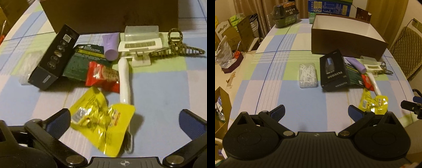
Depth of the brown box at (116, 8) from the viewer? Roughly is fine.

34 centimeters

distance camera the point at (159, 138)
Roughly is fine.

23 centimeters

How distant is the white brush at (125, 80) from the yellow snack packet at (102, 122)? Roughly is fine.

8 centimeters

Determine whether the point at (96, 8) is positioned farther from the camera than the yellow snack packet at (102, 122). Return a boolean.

true

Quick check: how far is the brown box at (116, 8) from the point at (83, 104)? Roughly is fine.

22 centimeters

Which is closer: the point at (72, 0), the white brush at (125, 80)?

the white brush at (125, 80)

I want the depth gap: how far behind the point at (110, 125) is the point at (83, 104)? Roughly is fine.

4 centimeters

